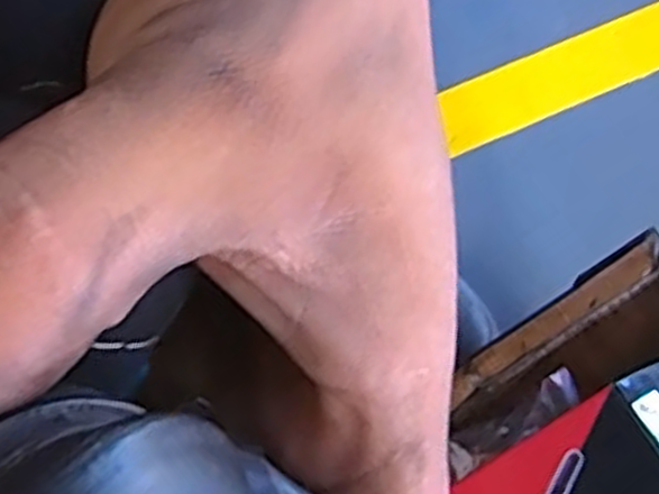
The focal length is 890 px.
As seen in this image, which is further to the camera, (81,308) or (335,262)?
(335,262)

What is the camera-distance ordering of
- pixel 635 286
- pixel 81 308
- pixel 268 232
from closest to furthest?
pixel 81 308 < pixel 268 232 < pixel 635 286

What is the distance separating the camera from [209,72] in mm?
120

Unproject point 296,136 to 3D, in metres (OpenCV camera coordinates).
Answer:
(-0.004, -0.015, 0.126)

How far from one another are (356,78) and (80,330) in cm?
5.3

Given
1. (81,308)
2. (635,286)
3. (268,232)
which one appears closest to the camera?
(81,308)

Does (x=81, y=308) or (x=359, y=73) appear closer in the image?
(x=81, y=308)

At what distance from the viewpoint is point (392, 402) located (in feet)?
0.45

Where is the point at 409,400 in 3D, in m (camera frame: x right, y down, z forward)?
(0.012, 0.024, 0.138)

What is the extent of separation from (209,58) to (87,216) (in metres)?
0.03

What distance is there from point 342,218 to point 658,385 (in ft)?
1.13

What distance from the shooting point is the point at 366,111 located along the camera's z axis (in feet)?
0.43

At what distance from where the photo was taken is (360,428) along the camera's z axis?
13.8cm

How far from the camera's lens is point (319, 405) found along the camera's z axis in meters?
0.14

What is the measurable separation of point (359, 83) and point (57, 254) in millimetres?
52

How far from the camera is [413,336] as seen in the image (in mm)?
136

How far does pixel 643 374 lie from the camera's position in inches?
16.71

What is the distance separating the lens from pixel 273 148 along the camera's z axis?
124 mm

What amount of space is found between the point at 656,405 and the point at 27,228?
0.38 metres

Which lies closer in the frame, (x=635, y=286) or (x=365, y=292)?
(x=365, y=292)

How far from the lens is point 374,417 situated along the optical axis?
0.450 ft

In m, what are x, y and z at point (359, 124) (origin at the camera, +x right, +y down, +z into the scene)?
(0.005, -0.018, 0.131)
